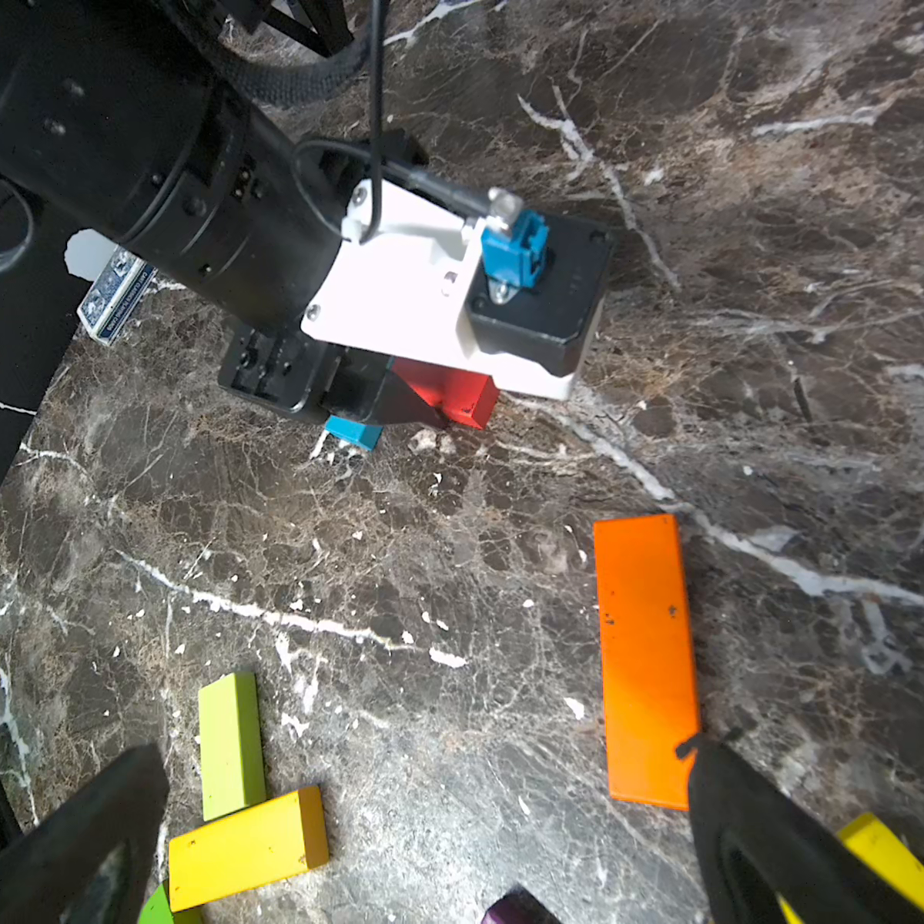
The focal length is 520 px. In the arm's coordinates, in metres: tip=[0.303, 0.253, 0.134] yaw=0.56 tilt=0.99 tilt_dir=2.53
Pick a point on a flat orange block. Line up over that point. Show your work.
Flat orange block: at (643, 655)
Spot straight below the gripper: (587, 747)
Gap right in the picture ≈ 0.026 m
Gap up in the picture ≈ 0.027 m
Picture right, in the arm's axes = (cos(yaw), sin(yaw)) = (cos(0.56), sin(0.56)) = (0.847, 0.531)
Picture up, in the arm's axes = (-sin(yaw), cos(yaw)) = (-0.531, 0.847)
Move = gap right * picture right + gap up * picture up = 0.026 * (0.847, 0.531) + 0.027 * (-0.531, 0.847) = (0.008, 0.037) m
Goal = tip + move = (0.303, 0.253) + (0.008, 0.037) = (0.311, 0.290) m
Length of the move = sqrt(0.008^2 + 0.037^2) = 0.038 m
Lined up already (within 0.02 m)? 0.038 >= 0.02, so no
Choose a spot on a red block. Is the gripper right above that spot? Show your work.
Red block: at (456, 391)
Spot straight below the gripper: (587, 747)
Gap right in the picture ≈ -0.038 m
Gap up in the picture ≈ 0.143 m
Picture right, in the arm's axes = (cos(yaw), sin(yaw)) = (cos(0.56), sin(0.56)) = (0.847, 0.531)
Picture up, in the arm's axes = (-sin(yaw), cos(yaw)) = (-0.531, 0.847)
Move = gap right * picture right + gap up * picture up = -0.038 * (0.847, 0.531) + 0.143 * (-0.531, 0.847) = (-0.108, 0.101) m
Goal = tip + move = (0.303, 0.253) + (-0.108, 0.101) = (0.195, 0.354) m
Length of the move = sqrt((-0.108)^2 + 0.101^2) = 0.148 m
Lined up (within 0.02 m)? 0.148 >= 0.02, so no
